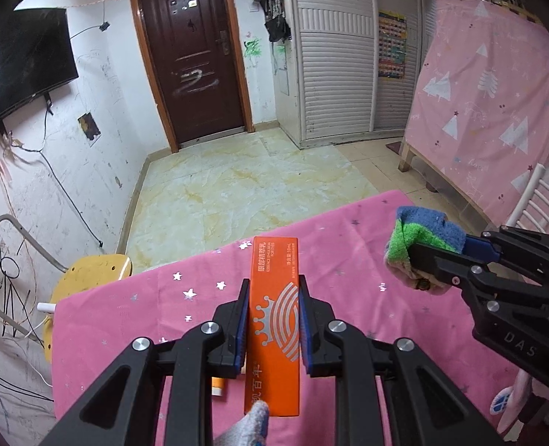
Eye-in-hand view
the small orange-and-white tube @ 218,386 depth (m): 0.15
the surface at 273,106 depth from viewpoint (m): 2.12
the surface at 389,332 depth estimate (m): 0.18
